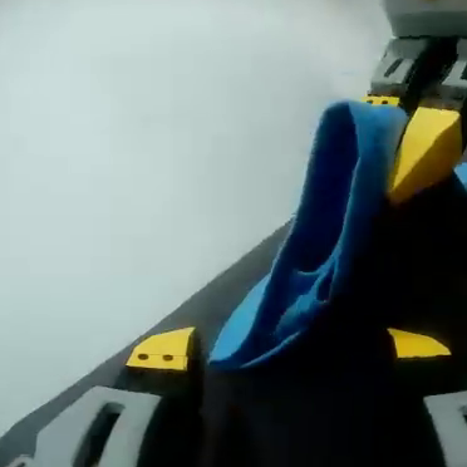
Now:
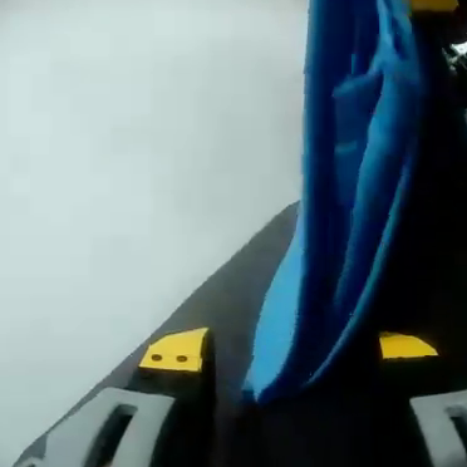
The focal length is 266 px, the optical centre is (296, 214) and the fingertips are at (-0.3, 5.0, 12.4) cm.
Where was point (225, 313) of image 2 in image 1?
[215, 314]
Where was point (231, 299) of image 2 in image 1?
[225, 305]
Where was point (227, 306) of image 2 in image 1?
[219, 309]
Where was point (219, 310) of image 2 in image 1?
[209, 312]
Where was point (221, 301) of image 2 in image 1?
[213, 305]
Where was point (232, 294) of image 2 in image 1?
[227, 301]
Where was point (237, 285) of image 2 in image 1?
[233, 293]
